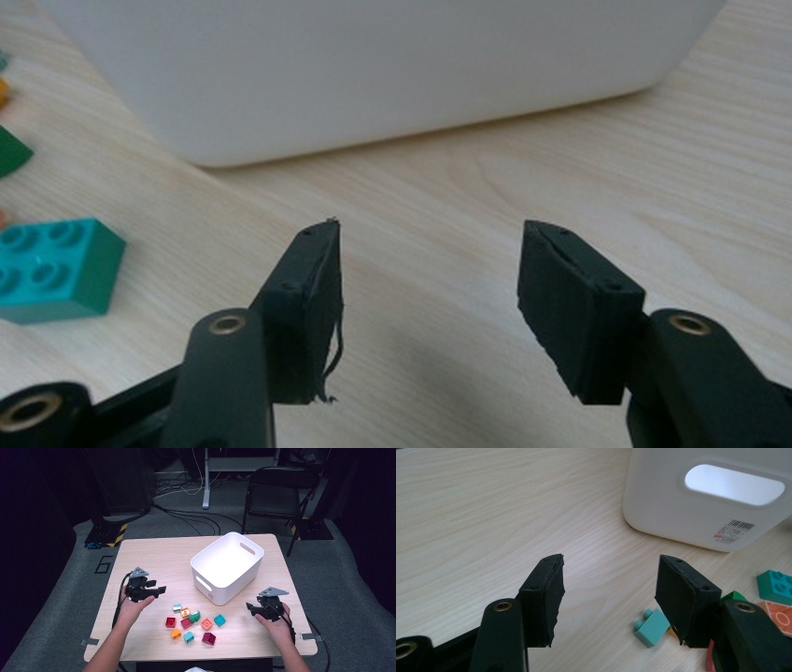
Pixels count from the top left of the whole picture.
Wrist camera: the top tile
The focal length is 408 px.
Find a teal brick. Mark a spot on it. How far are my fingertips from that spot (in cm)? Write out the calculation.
Where the fingertips would meet: pixel (427, 247), depth ≈ 11.2 cm
Teal brick: pixel (56, 269), depth ≈ 13.3 cm
Ahead = object depth - fingertip depth = 13.3 - 11.2 = 2.1 cm
Right of the fingertips ≈ -12.0 cm
Down from the fingertips ≈ 0.9 cm
Straight-line distance = √(ahead² + right² + down²) = √(2.1² + (-12.0)² + 0.9²) = 12.2 cm
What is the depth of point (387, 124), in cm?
17.0
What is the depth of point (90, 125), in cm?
20.0
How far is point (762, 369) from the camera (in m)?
0.131
